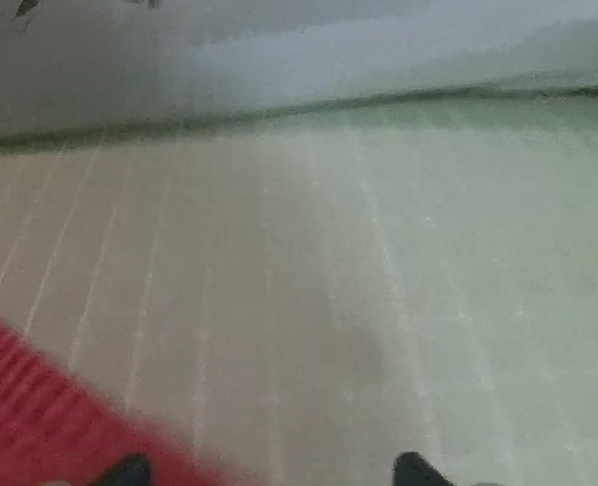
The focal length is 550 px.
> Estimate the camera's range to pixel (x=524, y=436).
I'd say 251 millimeters.
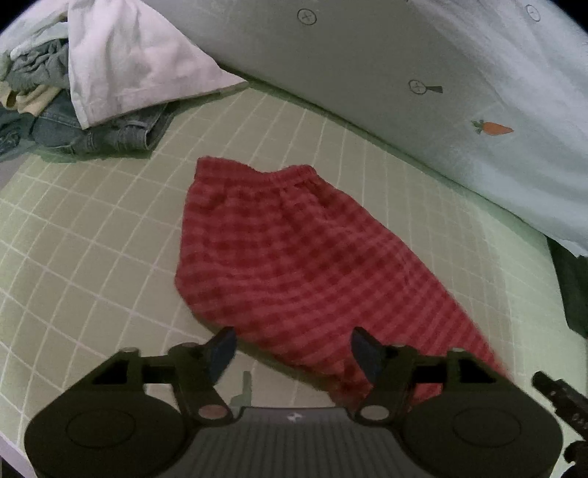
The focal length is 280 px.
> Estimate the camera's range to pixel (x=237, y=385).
I'd say 194 millimeters.
